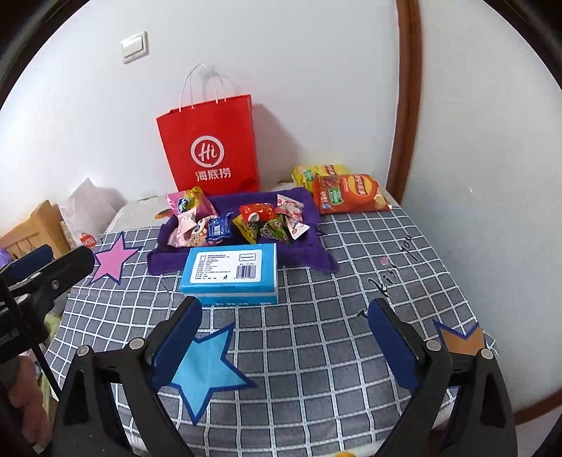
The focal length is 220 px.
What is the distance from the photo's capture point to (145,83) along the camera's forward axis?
1.305ft

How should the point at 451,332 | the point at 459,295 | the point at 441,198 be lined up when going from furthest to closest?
the point at 441,198 > the point at 459,295 > the point at 451,332

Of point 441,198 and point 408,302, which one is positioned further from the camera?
point 441,198

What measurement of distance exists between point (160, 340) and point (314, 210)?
1.410 ft

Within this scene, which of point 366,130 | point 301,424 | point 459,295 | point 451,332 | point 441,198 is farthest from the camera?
point 366,130

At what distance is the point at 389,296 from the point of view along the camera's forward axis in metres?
0.336

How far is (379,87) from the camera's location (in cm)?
49.4

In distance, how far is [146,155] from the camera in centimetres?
54.7

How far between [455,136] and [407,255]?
352 millimetres

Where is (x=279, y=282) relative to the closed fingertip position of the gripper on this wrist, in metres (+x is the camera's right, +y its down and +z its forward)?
(-0.012, 0.039, 0.248)

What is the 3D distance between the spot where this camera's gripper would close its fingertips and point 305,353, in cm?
19.5

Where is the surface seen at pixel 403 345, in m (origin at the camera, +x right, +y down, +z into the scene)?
(0.048, 0.043, 0.071)

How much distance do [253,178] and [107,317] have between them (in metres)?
0.482

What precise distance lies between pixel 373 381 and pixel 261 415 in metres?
0.157

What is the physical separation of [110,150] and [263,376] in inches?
30.46

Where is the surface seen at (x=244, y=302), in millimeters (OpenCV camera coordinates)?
(-66, 102, 336)

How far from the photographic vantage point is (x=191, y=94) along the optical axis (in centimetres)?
45.8

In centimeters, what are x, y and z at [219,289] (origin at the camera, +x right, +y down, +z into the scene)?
(-10.0, 7.7, 31.2)

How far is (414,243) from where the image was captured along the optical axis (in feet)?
1.418

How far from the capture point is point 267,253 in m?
0.348

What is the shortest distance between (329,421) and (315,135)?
675mm

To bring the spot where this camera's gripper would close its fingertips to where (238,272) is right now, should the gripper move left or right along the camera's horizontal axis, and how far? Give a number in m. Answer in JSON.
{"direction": "left", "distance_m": 0.073}

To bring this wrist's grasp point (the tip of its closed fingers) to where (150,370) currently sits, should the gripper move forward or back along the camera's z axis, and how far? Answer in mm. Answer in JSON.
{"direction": "back", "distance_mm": 71}

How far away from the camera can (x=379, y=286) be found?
0.353 meters

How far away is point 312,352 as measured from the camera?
0.277m

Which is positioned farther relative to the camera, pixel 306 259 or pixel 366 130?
pixel 366 130

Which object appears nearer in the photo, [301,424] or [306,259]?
[301,424]
